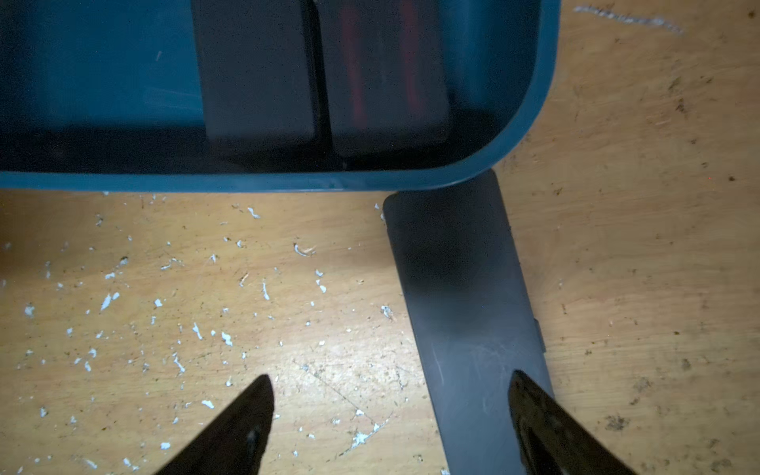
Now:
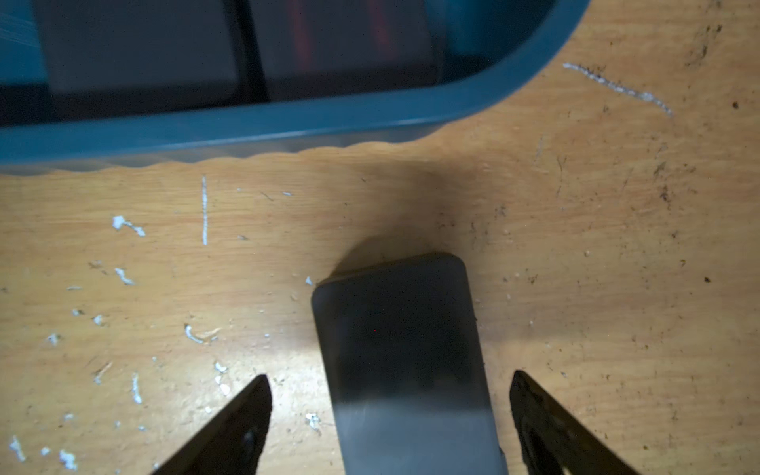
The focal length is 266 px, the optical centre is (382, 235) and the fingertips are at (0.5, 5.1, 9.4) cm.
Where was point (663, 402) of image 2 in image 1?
[692, 292]
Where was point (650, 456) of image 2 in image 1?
[682, 340]
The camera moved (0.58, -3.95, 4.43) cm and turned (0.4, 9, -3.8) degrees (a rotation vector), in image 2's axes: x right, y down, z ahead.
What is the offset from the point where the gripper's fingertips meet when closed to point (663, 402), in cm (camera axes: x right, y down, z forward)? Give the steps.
In image 1: (692, 292)
Lens distortion: small
With the camera's turn undone = (692, 292) rotated by (-0.4, -9, 3.8) degrees = (605, 302)
Disparity in y = 302 − 402 = -100 px
Pixels from centre = 302 − 235 = 67 px
Depth = (focal length × move down − pixels from centre × move ahead) ÷ disparity = (266 × (-3.95) − 67 × 4.43) ÷ (-100) = (-1050.7 − 296.81) ÷ (-100) = -1347.51 ÷ (-100) = 13.5 cm
Right of the camera ≈ 14.3 cm
Down from the camera ≈ 8.0 cm
Offset = (right, down, depth) − fingertips = (14.3, 8.0, 13.5) − (0.5, 5.1, 9.4) = (13.8, 2.9, 4.1) cm
If I closed now, would that point be between the fingertips? no
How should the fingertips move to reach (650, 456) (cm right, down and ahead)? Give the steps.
In image 1: (682, 340)
Lens distortion: small
With the camera's turn undone = (682, 340) rotated by (-0.4, -9, 3.8) degrees = (595, 343)
Disparity in y = 343 − 456 = -113 px
Pixels from centre = 343 − 235 = 108 px
Depth = (focal length × move down − pixels from centre × move ahead) ÷ disparity = (266 × (-3.95) − 108 × 4.43) ÷ (-113) = (-1050.7 − 478.44) ÷ (-113) = -1529.14 ÷ (-113) = 13.5 cm
Right of the camera ≈ 13.6 cm
Down from the camera ≈ 10.5 cm
Offset = (right, down, depth) − fingertips = (13.6, 10.5, 13.5) − (0.5, 5.1, 9.4) = (13.1, 5.4, 4.1) cm
If I closed now, would that point be between the fingertips? no
